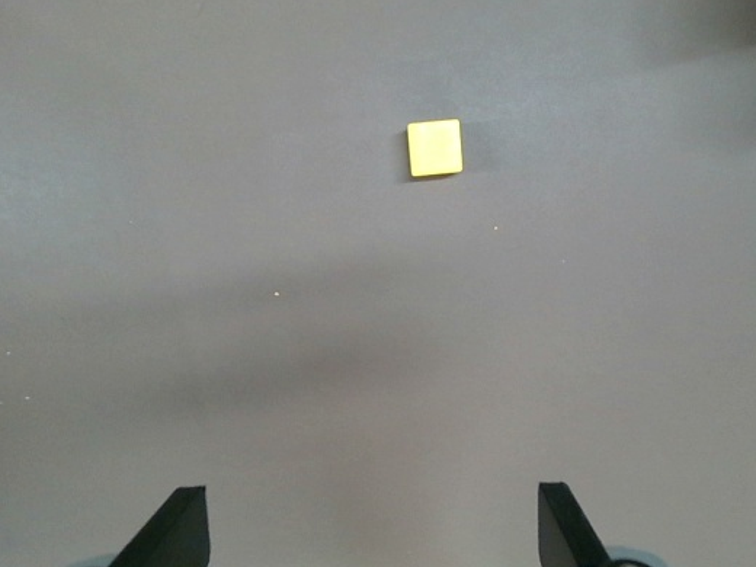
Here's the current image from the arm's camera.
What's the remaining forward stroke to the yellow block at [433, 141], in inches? Something like 15.7 inches.
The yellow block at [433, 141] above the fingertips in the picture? Yes.
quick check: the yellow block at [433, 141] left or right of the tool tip That's right.
